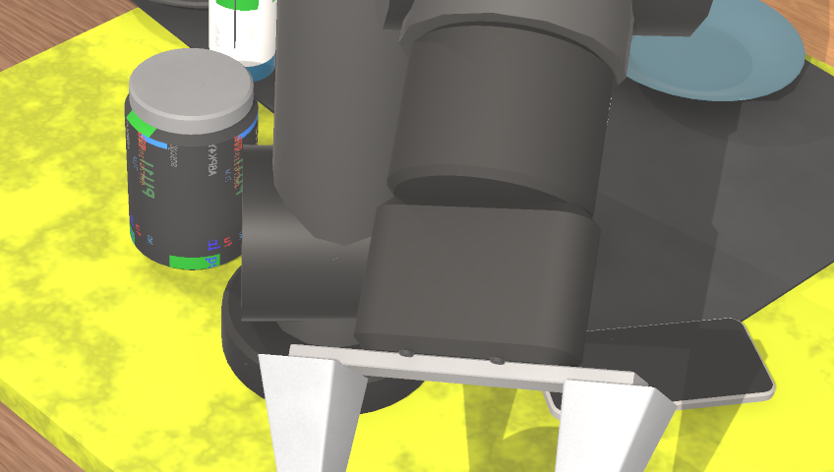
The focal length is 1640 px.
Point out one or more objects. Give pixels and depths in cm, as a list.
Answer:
- plate (722,55): 136.3 cm

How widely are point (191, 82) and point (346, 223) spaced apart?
0.588ft

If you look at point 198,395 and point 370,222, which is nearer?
point 370,222

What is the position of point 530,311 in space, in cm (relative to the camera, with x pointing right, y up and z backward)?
(3.8, -2.5, -54.9)

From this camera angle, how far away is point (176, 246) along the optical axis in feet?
3.602

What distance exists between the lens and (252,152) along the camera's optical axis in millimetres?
986

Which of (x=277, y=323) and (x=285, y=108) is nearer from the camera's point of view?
(x=285, y=108)

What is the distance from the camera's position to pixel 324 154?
3.001 ft

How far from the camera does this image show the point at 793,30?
1367 millimetres

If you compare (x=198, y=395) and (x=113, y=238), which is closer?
(x=198, y=395)

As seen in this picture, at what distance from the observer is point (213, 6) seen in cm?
125.3

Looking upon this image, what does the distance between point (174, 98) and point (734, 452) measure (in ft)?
1.377

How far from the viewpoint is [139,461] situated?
0.985 meters

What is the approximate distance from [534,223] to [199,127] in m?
0.517

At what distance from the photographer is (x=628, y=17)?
0.588 meters

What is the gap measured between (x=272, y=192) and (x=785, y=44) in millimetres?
571

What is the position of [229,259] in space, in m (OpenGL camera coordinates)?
(-0.128, -0.016, -1.119)

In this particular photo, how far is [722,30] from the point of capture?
1392mm
